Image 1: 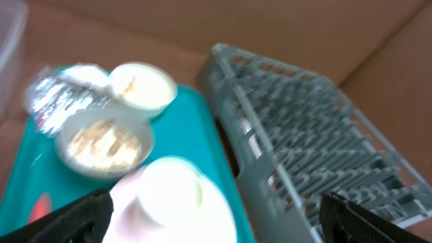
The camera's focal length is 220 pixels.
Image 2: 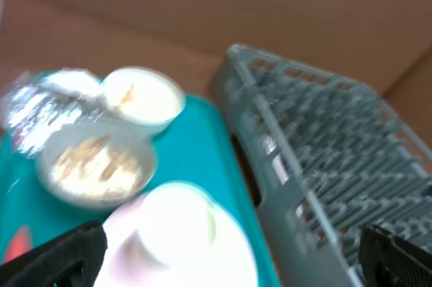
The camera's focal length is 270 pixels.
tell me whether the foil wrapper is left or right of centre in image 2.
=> left
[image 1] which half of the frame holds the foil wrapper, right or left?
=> left
